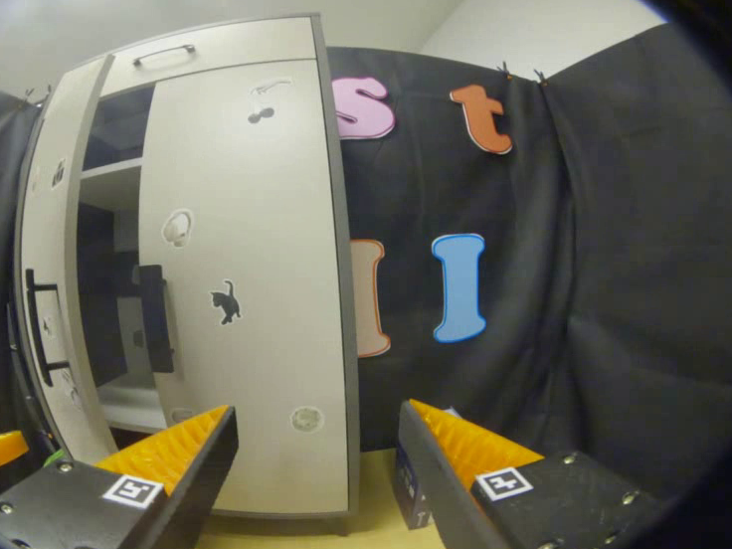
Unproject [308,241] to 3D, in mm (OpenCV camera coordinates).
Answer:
(-72, -48, 399)

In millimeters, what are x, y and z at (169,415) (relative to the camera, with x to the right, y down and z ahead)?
(-281, 241, 366)

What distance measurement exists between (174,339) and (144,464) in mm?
347

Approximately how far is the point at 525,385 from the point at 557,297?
0.33 meters

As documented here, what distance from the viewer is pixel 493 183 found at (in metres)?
0.84

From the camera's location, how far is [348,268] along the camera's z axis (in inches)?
15.97

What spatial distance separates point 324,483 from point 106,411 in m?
0.42

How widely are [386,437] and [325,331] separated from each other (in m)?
0.65

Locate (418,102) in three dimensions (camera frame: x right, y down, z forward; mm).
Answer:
(176, -569, 817)

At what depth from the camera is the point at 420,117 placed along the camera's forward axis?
81.6cm

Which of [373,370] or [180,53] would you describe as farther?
[373,370]

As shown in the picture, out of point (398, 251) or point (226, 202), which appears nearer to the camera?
point (226, 202)

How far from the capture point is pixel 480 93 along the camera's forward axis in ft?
2.77

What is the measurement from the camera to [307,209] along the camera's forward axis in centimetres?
39.9

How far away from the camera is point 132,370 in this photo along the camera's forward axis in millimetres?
662

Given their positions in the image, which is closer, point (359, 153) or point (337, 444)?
point (337, 444)

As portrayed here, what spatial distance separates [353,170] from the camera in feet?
2.59

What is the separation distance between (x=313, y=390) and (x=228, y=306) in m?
0.17

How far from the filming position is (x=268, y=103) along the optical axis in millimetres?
393

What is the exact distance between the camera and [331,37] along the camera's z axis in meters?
1.76

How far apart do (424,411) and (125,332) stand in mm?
849
